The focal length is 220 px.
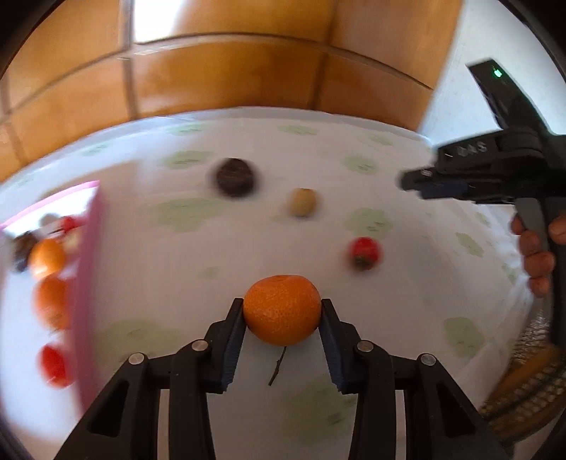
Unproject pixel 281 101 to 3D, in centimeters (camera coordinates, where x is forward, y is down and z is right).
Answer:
(38.7, -30.8, 0.0)

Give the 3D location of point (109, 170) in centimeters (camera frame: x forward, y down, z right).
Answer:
(20.3, -9.8, -22.2)

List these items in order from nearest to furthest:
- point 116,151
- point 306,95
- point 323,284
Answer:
point 323,284 < point 116,151 < point 306,95

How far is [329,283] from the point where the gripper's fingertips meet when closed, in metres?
0.05

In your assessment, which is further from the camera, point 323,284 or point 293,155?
point 293,155

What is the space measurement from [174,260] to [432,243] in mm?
265

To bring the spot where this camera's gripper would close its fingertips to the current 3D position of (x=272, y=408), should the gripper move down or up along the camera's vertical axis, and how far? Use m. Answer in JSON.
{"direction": "down", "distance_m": 0.058}

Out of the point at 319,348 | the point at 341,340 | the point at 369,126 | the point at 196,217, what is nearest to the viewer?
the point at 341,340

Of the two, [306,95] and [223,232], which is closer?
[223,232]

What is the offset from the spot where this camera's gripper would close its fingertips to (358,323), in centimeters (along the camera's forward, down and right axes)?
(1.0, 2.0, 5.5)

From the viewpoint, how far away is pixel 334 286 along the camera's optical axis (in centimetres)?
15.8

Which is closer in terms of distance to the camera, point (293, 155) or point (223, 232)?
point (223, 232)

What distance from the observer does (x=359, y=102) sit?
0.42 meters

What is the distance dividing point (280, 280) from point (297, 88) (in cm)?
44.0

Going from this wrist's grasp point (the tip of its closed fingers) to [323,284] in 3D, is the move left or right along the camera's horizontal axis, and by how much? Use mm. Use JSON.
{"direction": "right", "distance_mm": 31}

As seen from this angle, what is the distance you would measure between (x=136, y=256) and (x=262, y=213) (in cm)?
11.6

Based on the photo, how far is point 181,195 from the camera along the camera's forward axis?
19.3 centimetres

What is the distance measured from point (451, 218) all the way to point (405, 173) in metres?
0.17

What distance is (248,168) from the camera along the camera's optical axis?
199 mm

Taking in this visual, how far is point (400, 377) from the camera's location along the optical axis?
6.0cm

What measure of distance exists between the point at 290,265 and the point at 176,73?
40.7 centimetres

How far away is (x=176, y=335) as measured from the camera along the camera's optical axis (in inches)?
4.60

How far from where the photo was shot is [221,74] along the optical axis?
306 mm

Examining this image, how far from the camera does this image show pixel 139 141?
0.25 metres

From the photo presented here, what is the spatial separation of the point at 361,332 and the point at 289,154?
0.23m

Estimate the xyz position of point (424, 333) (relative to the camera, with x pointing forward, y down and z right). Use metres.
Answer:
(0.139, 0.071, 0.117)

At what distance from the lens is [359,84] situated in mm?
378
